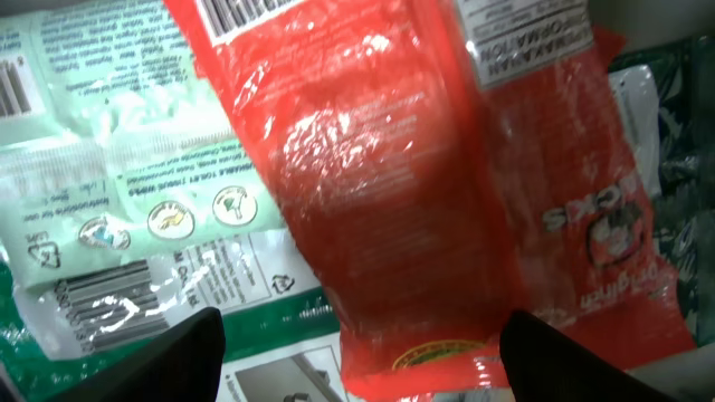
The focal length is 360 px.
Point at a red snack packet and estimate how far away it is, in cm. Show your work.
Location: (442, 160)
Edge pixels: (285, 216), (603, 67)
Size in the image = √((603 − 285)² + (216 − 67)²) = 351 px
Real size ≈ 7.8 cm
Distance from the camera = focal length × real size ÷ size in the image = 360 × 7.8 ÷ 351 = 8.0 cm
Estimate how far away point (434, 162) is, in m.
0.08
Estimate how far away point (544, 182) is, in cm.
7.9
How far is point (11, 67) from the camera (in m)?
0.10
